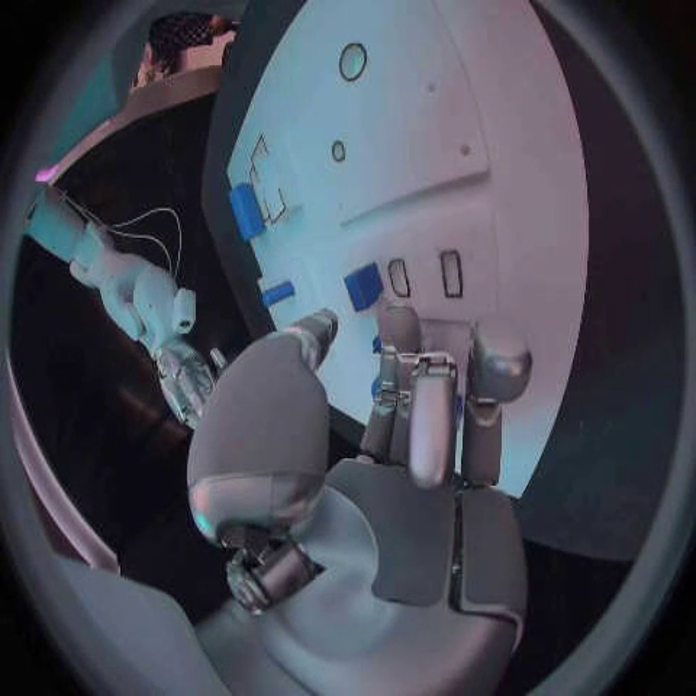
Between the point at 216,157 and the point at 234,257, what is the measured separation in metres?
0.182

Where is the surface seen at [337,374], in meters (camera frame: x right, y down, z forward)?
(-0.020, 0.032, 0.285)

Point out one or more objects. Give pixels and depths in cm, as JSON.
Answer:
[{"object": "small blue block", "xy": [363, 284], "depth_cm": 12.7}]

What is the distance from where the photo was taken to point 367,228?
130 millimetres

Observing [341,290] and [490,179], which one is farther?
[341,290]

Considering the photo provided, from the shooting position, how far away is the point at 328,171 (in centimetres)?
12.3

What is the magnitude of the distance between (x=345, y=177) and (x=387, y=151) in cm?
3.6

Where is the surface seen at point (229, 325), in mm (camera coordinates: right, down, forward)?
(-397, -57, 571)

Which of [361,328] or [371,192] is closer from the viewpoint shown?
[371,192]

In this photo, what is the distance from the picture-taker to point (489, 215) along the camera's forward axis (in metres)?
0.077

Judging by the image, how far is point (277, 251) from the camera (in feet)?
0.757

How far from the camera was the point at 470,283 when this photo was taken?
3.84 inches

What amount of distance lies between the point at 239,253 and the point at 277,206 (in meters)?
0.247

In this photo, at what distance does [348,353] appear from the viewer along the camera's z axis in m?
0.233

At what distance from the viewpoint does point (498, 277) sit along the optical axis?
8.7 cm

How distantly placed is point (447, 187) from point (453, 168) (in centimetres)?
1.2

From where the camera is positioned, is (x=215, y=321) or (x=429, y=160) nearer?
(x=429, y=160)

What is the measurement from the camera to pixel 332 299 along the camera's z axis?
19.8cm
